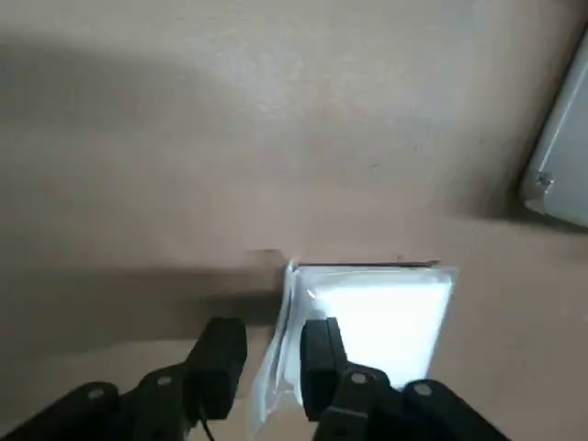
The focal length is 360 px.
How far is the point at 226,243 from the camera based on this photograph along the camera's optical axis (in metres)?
0.168

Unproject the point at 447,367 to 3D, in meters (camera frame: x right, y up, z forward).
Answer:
(0.114, -0.108, 0.266)

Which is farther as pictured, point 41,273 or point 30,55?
point 41,273

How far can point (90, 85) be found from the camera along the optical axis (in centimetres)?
12.8

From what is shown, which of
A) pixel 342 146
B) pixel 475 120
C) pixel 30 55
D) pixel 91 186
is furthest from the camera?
pixel 475 120

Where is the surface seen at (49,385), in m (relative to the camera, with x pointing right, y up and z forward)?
(-0.113, -0.074, 0.161)

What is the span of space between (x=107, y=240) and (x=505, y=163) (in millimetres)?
222

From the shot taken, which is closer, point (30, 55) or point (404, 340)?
point (30, 55)

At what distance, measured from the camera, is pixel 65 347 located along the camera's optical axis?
158mm

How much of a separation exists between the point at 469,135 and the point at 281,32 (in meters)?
0.119

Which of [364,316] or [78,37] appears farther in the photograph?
[364,316]

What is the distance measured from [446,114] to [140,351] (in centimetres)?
19.7

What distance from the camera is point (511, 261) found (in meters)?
0.250

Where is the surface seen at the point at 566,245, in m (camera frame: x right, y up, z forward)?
(0.205, -0.016, 0.267)

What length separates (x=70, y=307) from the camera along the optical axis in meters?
0.152

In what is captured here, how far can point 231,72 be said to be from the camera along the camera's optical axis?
14.3 centimetres

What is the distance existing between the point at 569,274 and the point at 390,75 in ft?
0.772

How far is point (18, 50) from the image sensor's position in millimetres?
118

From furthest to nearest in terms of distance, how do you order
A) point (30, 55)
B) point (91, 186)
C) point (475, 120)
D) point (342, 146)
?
point (475, 120)
point (342, 146)
point (91, 186)
point (30, 55)

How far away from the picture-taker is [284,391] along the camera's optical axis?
19.7 cm

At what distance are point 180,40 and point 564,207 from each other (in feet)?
0.696

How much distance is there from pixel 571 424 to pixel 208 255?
0.446 m

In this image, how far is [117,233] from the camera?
0.488 feet
